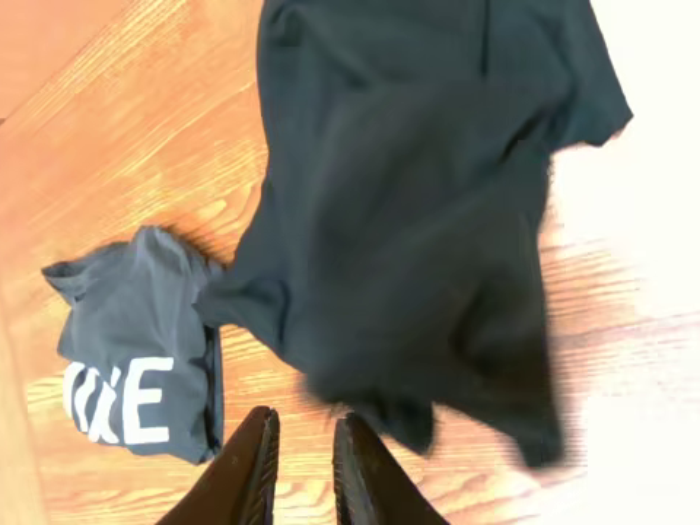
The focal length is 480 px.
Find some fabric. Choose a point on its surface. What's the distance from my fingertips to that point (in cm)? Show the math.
Where the fingertips would meet: pixel (305, 431), depth ≈ 9.5 cm
Fabric: pixel (140, 349), depth ≈ 49.3 cm
Forward = object depth - fingertip depth = 49.3 - 9.5 = 39.8 cm
Right of the fingertips ≈ -17.5 cm
Down from the fingertips ≈ 5.5 cm
Straight-line distance = sqrt(forward^2 + right^2 + down^2) = sqrt(39.8^2 + (-17.5)^2 + 5.5^2) = 43.8 cm
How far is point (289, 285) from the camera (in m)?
0.420
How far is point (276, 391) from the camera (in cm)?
45.5
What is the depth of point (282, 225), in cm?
41.8
